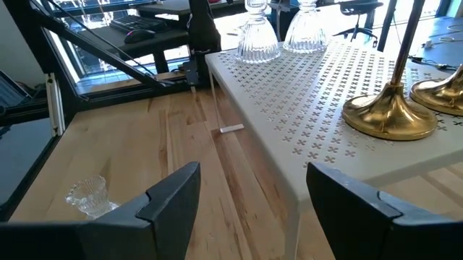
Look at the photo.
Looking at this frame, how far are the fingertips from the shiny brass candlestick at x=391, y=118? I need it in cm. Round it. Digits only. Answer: 13
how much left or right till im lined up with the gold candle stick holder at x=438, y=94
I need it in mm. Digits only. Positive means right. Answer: 168
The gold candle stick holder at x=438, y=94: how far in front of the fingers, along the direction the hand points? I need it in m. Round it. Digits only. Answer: 0.11
